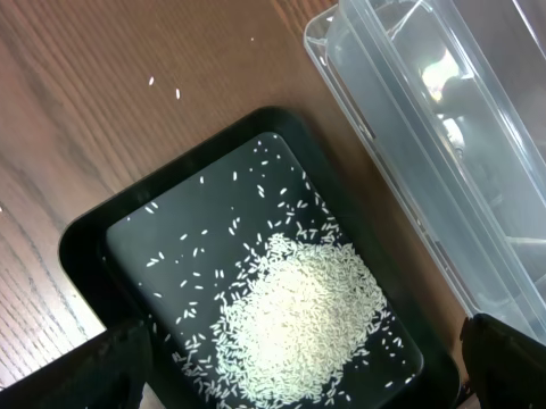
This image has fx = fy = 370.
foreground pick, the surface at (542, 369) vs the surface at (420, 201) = surface at (542, 369)
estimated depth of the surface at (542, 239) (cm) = 32
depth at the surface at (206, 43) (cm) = 30
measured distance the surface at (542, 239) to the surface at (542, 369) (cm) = 34
